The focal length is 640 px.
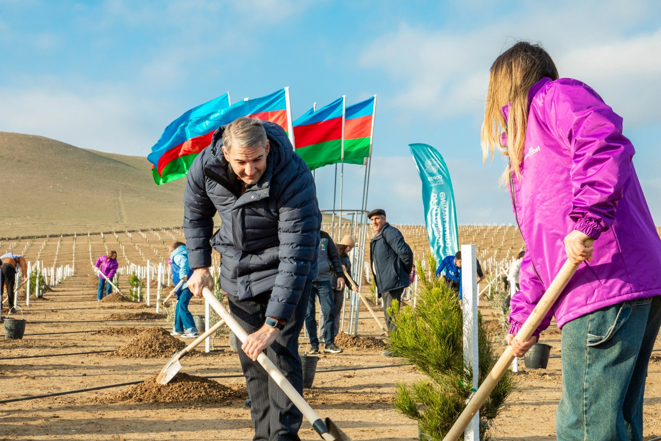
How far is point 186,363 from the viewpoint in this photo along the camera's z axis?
8614 millimetres

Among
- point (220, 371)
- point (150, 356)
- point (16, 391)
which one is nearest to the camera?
point (16, 391)

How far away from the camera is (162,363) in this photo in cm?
885

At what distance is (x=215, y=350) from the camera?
9.95 m

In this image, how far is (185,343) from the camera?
10620mm

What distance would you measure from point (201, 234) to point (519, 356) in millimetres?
2116

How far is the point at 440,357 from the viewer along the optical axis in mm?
3449

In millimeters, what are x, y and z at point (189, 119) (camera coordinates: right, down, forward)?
(-2492, -1790, 11375)

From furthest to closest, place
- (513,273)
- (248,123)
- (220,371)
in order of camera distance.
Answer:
(513,273)
(220,371)
(248,123)

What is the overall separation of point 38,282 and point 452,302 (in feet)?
75.2

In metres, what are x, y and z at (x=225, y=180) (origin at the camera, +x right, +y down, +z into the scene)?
(-0.57, -0.22, 3.50)

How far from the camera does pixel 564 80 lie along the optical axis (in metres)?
2.31

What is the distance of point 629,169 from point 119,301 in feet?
70.2

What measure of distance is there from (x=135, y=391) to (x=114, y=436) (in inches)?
56.0

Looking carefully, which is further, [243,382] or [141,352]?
[141,352]

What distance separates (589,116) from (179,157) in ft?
32.4

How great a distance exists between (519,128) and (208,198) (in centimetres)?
200

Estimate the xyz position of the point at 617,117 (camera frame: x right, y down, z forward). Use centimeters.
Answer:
(97, -35, 214)

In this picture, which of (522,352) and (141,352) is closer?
(522,352)

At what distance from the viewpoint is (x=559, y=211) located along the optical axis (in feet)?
7.38

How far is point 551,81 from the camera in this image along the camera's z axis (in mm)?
2365

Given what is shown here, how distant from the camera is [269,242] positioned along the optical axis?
11.9ft

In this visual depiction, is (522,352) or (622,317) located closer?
(622,317)
